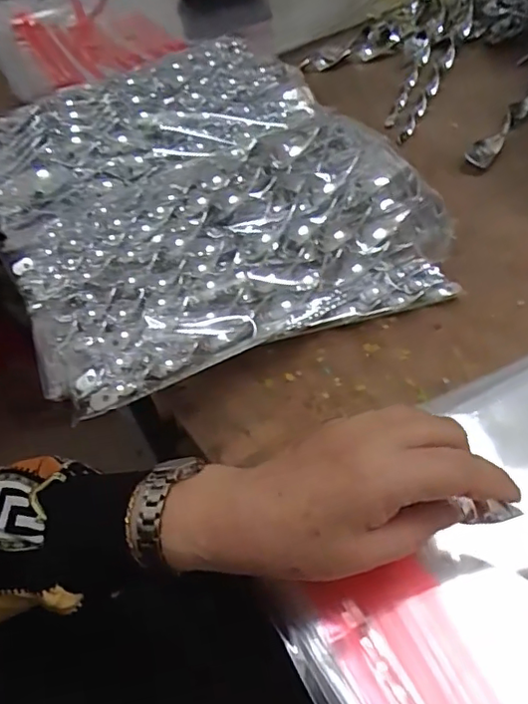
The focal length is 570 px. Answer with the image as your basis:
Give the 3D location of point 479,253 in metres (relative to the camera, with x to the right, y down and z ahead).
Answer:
(0.173, -0.079, 0.458)

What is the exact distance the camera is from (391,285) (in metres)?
0.425

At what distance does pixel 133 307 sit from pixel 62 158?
191 mm

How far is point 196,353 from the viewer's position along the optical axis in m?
0.350

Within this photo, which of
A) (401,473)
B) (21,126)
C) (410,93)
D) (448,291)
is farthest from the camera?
(410,93)

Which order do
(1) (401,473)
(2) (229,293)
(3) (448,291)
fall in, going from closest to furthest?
(1) (401,473)
(2) (229,293)
(3) (448,291)

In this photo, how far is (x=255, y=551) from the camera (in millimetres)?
256

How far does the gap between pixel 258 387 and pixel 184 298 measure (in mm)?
83

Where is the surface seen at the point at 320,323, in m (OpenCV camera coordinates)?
(0.040, -0.020, 0.403)

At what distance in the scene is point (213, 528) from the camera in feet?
0.853

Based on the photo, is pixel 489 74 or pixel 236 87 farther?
pixel 489 74

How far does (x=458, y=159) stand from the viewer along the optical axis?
54.9 centimetres

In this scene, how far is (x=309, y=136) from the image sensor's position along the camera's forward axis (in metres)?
0.459

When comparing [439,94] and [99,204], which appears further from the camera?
[439,94]

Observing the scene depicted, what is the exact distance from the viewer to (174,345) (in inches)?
13.79

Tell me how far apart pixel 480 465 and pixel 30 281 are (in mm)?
297

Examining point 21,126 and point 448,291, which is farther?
point 21,126

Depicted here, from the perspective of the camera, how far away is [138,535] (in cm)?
27.5

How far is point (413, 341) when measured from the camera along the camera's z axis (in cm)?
41.4

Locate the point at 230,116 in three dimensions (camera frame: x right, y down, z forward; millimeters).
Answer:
(-29, -206, 503)

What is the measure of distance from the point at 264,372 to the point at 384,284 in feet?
0.365

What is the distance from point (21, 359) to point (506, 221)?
2.535ft

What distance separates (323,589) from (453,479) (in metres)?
0.149
